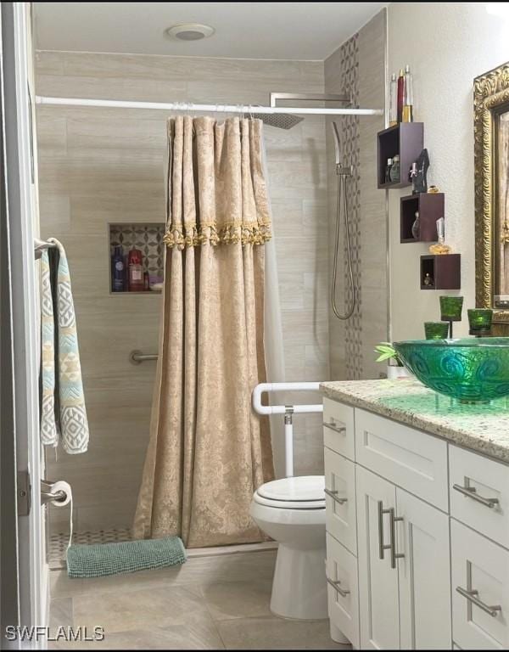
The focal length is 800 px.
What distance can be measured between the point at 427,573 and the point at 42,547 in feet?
4.17

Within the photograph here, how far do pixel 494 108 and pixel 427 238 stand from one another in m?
0.52

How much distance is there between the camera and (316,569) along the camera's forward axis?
2.71 metres

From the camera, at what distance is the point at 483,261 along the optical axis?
8.33ft

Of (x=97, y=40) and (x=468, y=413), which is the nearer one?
(x=468, y=413)

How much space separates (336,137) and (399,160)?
66 cm

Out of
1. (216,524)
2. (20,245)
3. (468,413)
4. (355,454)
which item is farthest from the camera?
(216,524)

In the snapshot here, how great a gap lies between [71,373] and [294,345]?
78.7 inches

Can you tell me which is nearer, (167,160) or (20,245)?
(20,245)

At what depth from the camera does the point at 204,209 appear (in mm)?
3229

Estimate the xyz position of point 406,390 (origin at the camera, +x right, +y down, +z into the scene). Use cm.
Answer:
(44, 19, 228)

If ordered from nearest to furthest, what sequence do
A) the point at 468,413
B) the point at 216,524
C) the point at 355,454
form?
the point at 468,413 → the point at 355,454 → the point at 216,524

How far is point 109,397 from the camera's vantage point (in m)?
3.72

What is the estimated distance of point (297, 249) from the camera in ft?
13.0

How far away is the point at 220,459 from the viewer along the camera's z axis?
129 inches

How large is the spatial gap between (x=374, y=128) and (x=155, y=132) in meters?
1.05

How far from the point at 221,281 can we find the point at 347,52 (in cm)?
125

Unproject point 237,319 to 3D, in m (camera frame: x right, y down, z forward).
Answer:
(-0.07, -0.03, 3.25)

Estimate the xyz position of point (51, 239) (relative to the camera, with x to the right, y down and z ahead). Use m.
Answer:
(-0.53, -0.23, 2.09)

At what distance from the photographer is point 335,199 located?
387 centimetres

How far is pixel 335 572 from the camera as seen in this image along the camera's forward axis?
2.42 meters

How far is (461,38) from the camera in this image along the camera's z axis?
2.66 meters

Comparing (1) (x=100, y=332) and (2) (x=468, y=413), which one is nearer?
(2) (x=468, y=413)
